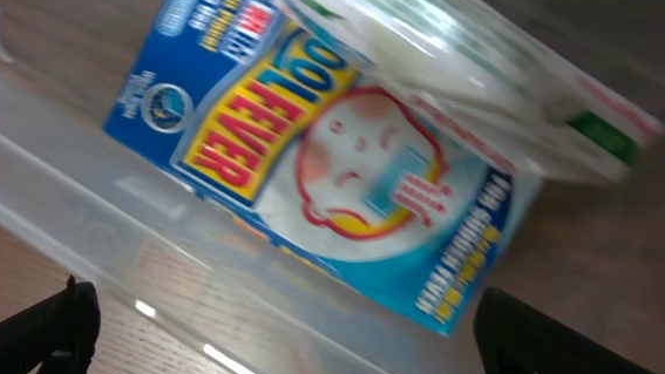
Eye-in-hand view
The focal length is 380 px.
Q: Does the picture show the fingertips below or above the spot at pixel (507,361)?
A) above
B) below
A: A) above
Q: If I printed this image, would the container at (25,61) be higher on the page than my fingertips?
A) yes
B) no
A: A) yes
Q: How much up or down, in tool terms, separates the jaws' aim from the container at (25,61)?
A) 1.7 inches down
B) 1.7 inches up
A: B) 1.7 inches up
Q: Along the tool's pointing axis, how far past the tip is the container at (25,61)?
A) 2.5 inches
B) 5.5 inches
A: B) 5.5 inches
